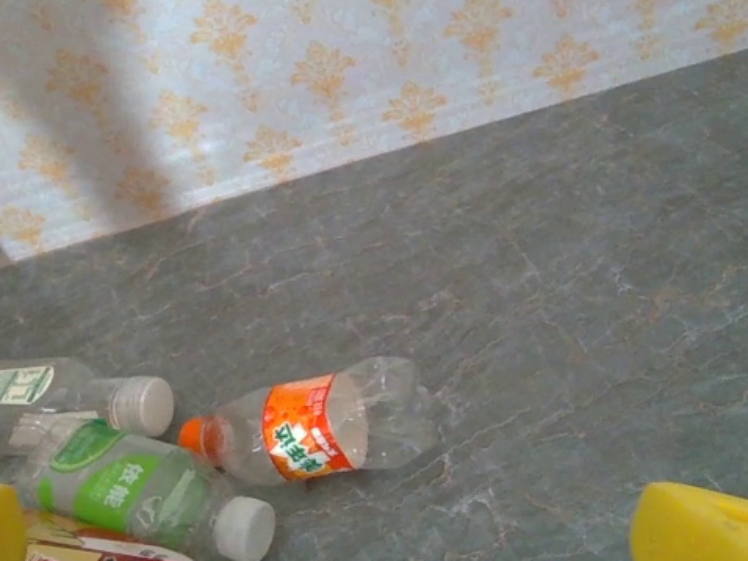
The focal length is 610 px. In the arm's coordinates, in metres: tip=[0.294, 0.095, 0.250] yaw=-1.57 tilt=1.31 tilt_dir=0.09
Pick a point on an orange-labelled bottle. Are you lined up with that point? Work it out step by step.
Orange-labelled bottle: at (324, 425)
Where the gripper would land if it went straight down: below the image
Offset right in the image ≈ -0.061 m
Offset up in the image ≈ 0.147 m
Image right, in the arm's axes = (cos(yaw), sin(yaw)) = (cos(-1.57), sin(-1.57)) = (0.001, -1.000)
Image up, in the arm's axes = (-sin(yaw), cos(yaw)) = (1.000, 0.001)
Move = offset right × image right + offset up × image up = -0.061 × (0.001, -1.000) + 0.147 × (1.000, 0.001) = (0.147, 0.061) m
Goal = tip + move = (0.294, 0.095) + (0.147, 0.061) = (0.441, 0.156) m
Length of the move = √(0.147² + 0.061²) = 0.159 m
Lined up (within 0.02 m)? 0.159 ≥ 0.02, so no
